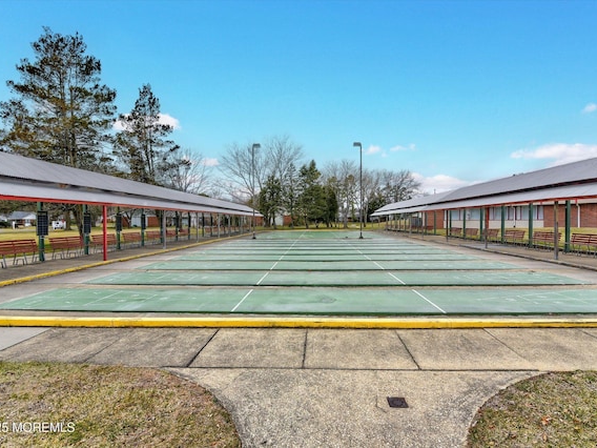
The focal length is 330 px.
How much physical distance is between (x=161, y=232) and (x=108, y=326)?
20.8m

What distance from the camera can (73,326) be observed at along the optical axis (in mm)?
6152

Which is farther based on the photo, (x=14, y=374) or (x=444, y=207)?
(x=444, y=207)

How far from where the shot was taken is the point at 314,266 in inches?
519

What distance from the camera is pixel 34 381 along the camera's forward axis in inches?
157

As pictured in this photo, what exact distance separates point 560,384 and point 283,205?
53.5 m

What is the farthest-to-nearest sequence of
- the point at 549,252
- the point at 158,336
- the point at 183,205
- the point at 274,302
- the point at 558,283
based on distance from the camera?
the point at 183,205 → the point at 549,252 → the point at 558,283 → the point at 274,302 → the point at 158,336

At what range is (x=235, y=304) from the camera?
24.5 feet

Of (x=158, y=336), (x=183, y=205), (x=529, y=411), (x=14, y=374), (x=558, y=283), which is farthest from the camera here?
(x=183, y=205)

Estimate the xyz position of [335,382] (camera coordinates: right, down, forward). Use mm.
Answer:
(450, 1898, 3909)

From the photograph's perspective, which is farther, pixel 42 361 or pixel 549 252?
pixel 549 252

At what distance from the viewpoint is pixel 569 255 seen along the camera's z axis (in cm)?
1592

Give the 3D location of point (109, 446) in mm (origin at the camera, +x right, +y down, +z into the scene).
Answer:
(-1605, 1896, 2824)

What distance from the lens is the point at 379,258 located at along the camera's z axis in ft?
51.8

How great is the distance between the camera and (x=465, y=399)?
3.51 m

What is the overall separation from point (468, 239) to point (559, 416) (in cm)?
2816

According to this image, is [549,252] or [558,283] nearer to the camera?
[558,283]

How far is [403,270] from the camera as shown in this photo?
12052mm

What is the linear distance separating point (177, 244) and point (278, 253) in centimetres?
1005

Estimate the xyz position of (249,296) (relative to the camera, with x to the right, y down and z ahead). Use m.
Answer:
(-1.23, 1.82, 8.30)

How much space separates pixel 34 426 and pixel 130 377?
101cm

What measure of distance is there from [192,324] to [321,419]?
363 centimetres

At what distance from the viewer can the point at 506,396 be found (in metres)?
3.50
